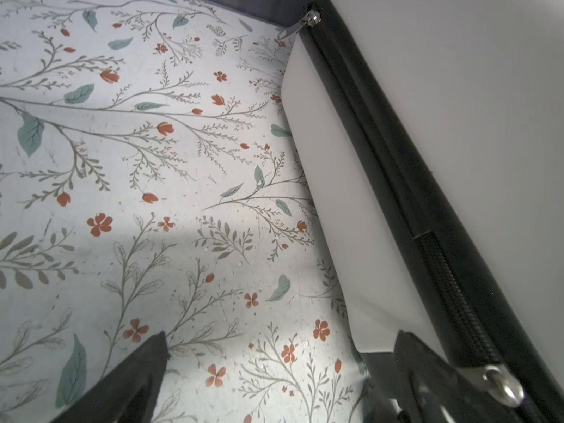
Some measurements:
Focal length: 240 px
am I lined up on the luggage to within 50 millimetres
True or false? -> False.
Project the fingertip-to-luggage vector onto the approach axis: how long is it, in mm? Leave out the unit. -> 112
